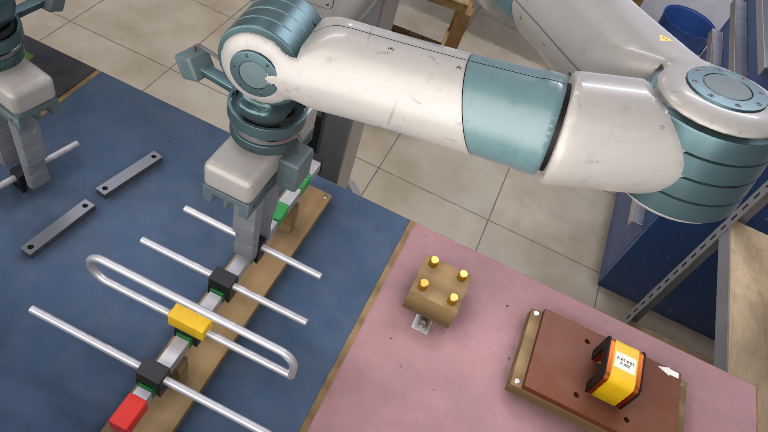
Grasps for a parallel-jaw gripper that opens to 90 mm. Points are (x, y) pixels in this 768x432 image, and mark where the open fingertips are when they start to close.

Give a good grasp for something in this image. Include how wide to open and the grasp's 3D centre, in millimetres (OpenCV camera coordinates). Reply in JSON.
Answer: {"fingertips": [[120, 168], [141, 184]], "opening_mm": 38, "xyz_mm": [-333, -52, 818]}

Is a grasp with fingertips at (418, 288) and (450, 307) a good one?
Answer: No

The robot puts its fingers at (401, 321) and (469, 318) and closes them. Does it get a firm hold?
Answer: No

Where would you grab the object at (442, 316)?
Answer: [[407, 276], [467, 305]]

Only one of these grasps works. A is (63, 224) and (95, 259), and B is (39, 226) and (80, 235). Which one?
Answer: B

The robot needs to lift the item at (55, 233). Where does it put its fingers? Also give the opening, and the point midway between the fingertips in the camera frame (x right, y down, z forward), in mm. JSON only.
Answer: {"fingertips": [[47, 222], [72, 238]], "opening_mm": 38, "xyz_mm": [-388, 17, 744]}

